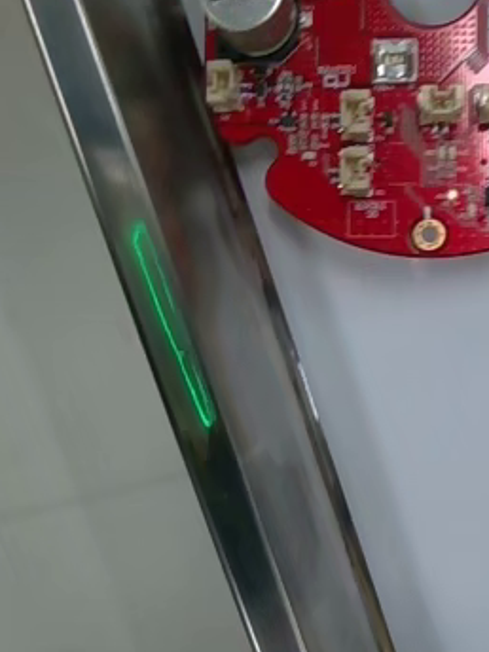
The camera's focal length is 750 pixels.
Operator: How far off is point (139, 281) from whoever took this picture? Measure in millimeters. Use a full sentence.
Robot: Point (139, 281) appears at a camera distance of 143 millimetres.
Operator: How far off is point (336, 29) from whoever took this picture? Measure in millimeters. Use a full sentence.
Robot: Point (336, 29) appears at a camera distance of 146 millimetres.
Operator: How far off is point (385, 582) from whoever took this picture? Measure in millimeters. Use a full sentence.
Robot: Point (385, 582) appears at a camera distance of 176 millimetres.
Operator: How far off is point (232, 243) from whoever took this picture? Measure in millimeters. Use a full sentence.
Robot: Point (232, 243) appears at a camera distance of 157 millimetres.
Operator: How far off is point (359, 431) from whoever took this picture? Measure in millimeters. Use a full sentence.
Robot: Point (359, 431) appears at a camera distance of 170 millimetres.
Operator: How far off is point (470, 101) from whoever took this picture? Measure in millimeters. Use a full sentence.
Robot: Point (470, 101) appears at a camera distance of 140 millimetres.
